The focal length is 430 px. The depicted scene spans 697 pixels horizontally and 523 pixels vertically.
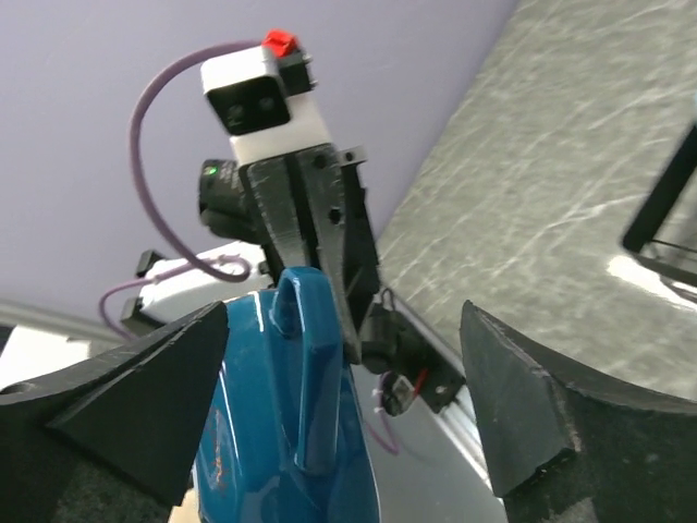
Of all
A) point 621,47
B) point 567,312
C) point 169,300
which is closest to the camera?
point 169,300

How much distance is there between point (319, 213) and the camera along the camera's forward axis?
23.9 cm

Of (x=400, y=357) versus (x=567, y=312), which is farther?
(x=400, y=357)

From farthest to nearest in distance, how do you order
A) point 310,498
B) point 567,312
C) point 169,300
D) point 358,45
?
point 358,45, point 567,312, point 169,300, point 310,498

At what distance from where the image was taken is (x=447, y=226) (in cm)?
75.0

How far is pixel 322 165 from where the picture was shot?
24.6 cm

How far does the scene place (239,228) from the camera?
13.37 inches

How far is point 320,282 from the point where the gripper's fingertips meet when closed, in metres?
0.02

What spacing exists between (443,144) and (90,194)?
62.6 centimetres

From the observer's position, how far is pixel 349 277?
261 mm

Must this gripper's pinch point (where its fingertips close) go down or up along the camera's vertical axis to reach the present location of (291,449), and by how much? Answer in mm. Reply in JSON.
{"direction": "down", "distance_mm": 58}

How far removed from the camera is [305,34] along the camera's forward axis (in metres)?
0.70

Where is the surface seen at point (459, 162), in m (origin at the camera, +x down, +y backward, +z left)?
(-0.177, -0.784, -0.188)

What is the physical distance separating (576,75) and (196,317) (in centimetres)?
70.8

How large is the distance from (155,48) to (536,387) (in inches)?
28.19

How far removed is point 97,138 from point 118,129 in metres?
0.03

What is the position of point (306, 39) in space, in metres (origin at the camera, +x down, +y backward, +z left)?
(-0.364, -0.705, 0.084)

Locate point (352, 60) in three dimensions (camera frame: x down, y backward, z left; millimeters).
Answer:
(-349, -748, 8)

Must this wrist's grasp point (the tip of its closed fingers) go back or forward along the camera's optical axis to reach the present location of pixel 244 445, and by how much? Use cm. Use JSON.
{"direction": "forward", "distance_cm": 2.1}

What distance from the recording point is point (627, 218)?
506 millimetres

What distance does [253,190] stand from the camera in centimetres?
25.0

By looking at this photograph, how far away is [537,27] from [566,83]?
170mm

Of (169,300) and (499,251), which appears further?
(499,251)

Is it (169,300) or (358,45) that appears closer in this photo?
(169,300)

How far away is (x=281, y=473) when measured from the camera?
0.551 feet

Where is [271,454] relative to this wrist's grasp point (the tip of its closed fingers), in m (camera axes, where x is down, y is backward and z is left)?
(0.059, -0.020, 0.029)

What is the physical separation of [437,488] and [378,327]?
0.756 feet
